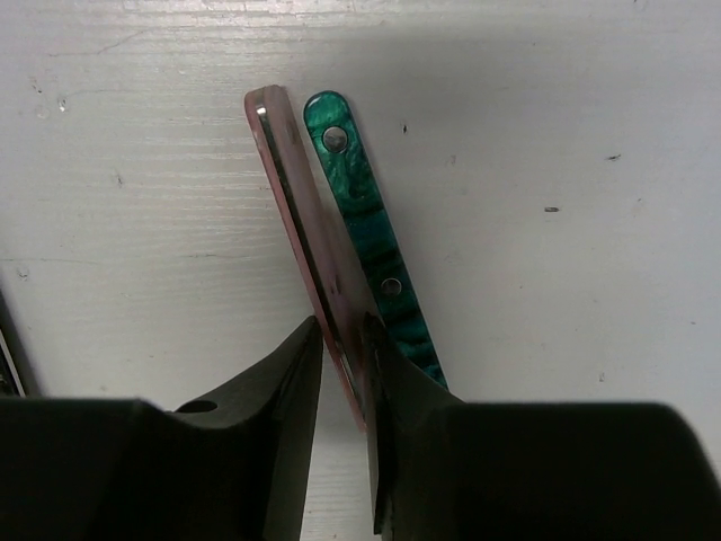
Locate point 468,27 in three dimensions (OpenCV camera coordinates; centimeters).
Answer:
(2.7, -6.3, 11.0)

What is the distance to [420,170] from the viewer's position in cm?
12.7

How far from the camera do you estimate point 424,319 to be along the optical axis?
0.481 ft

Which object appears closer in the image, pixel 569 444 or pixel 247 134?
pixel 569 444

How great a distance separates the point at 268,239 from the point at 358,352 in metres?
0.048

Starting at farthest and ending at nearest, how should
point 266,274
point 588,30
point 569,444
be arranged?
point 266,274, point 588,30, point 569,444

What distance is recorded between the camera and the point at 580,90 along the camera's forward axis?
118mm

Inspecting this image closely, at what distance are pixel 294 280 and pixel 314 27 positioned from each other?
72 mm

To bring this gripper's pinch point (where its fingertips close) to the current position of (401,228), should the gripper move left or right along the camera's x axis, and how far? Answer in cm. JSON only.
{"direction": "right", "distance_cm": 1.9}

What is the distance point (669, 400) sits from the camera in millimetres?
171

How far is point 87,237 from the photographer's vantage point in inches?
5.21

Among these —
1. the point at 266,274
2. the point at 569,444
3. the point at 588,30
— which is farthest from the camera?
the point at 266,274

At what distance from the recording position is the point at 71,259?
0.136 meters

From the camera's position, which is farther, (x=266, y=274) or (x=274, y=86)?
(x=266, y=274)

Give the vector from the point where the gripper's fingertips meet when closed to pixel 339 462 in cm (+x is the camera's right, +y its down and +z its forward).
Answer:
(-0.2, 6.0, 3.2)

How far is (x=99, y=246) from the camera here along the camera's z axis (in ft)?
0.439

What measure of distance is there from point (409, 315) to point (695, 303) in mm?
101

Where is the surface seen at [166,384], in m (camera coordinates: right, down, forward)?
(-0.071, 0.039, 0.159)

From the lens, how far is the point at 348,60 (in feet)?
0.371

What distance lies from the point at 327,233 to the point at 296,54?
0.049 metres

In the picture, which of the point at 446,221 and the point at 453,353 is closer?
the point at 446,221

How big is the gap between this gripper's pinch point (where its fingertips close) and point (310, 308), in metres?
0.012

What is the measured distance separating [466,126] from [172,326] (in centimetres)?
11.2

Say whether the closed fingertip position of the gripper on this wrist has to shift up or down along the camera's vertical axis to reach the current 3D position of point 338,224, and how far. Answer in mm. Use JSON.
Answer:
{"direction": "up", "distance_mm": 32}

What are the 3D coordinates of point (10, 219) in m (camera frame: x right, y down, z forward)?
(-0.104, -0.017, 0.129)

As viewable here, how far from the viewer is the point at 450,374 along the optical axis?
0.162 metres

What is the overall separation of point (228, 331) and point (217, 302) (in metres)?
0.012
